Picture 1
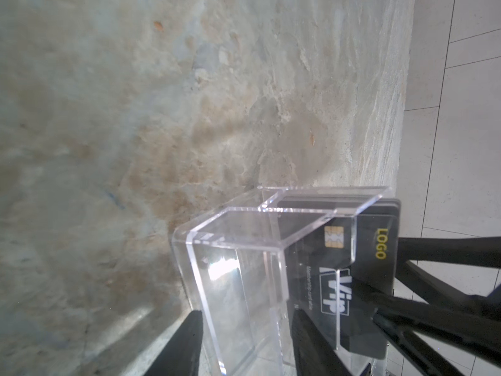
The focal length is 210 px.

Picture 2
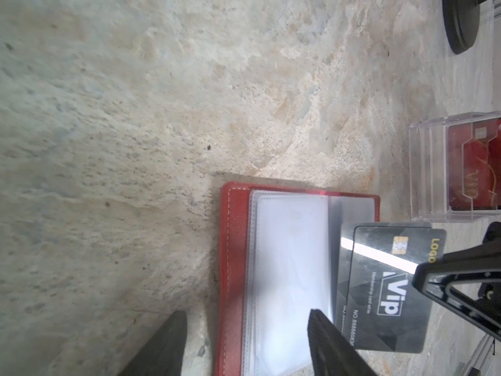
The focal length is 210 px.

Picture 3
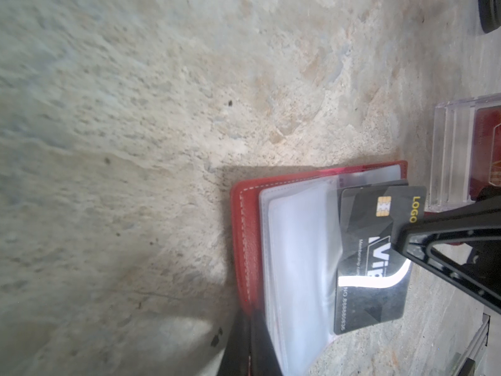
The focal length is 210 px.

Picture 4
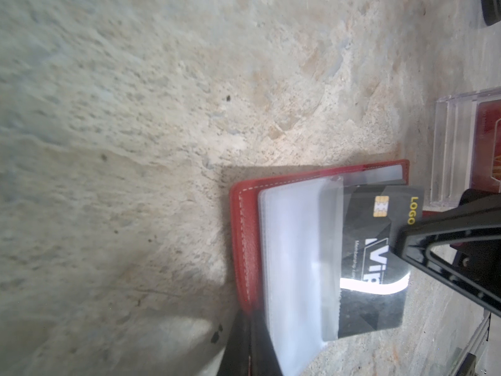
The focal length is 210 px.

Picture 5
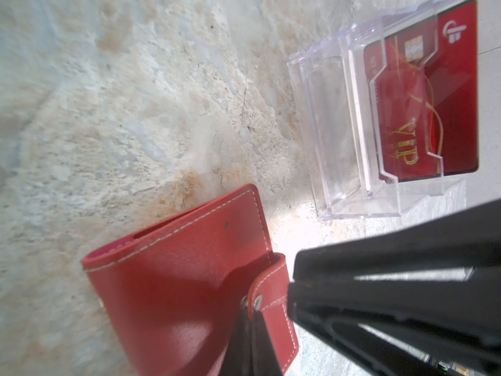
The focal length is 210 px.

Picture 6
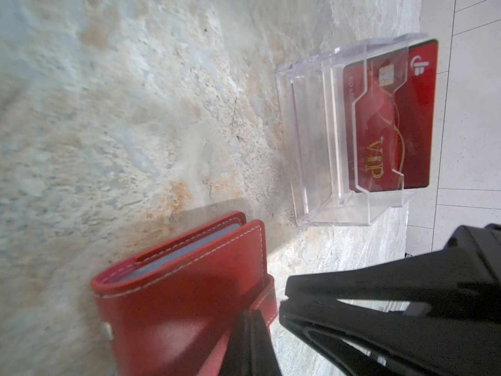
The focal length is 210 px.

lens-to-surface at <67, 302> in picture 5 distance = 2.8 in.
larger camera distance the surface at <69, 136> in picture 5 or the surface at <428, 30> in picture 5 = The surface at <428, 30> in picture 5.
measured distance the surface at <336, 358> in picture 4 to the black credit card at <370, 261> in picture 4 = 2.8 in.
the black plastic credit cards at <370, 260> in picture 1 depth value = 3.8 in.
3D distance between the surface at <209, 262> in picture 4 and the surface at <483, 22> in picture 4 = 17.9 in.
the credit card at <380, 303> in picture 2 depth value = 5.7 in.
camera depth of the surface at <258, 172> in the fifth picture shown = 4.8 in.
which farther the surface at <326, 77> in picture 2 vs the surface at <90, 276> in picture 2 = The surface at <326, 77> in picture 2.
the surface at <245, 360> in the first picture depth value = 5.3 in.
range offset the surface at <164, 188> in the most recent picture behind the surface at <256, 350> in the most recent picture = 0.9 in.
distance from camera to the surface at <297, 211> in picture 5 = 5.6 in.
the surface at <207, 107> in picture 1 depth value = 3.9 in.
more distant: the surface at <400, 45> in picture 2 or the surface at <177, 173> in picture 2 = The surface at <400, 45> in picture 2.
